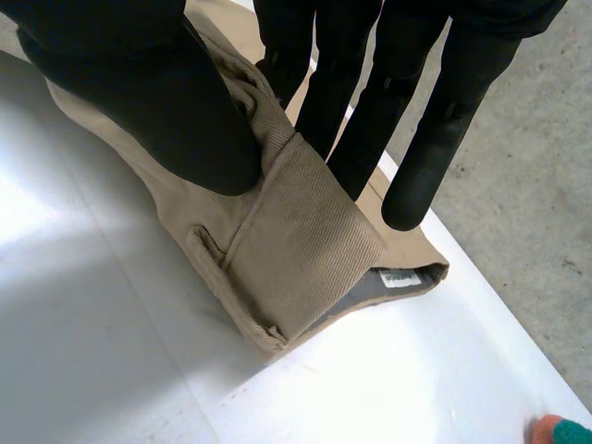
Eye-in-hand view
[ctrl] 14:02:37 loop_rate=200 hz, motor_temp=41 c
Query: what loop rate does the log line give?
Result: 200 hz
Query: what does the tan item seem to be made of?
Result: it looks like it's made of woven, ribbed fabric.
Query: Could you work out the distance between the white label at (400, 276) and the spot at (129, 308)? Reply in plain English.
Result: In the real scene, the white label at (400, 276) and the spot at (129, 308) are separated by 253 millimetres, point to point.
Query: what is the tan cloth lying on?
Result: a white surface
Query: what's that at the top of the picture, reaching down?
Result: a black robot hand
